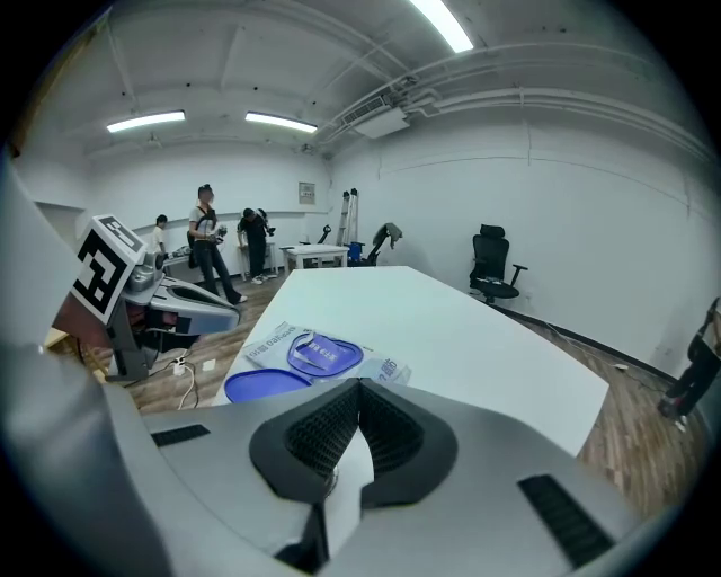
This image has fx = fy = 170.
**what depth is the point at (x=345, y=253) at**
1802 mm

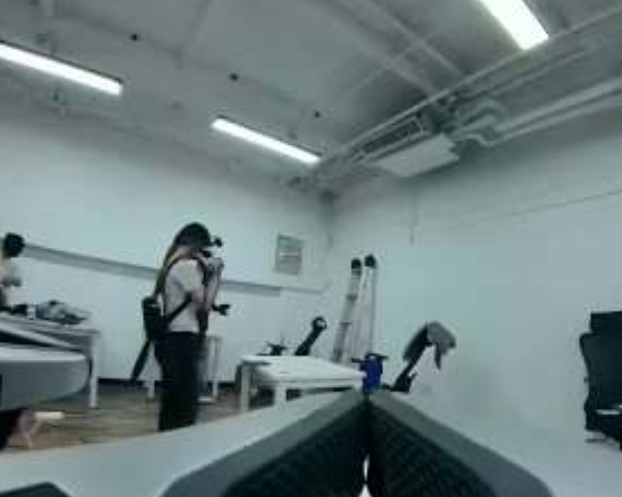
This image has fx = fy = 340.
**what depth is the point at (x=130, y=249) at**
3951 mm

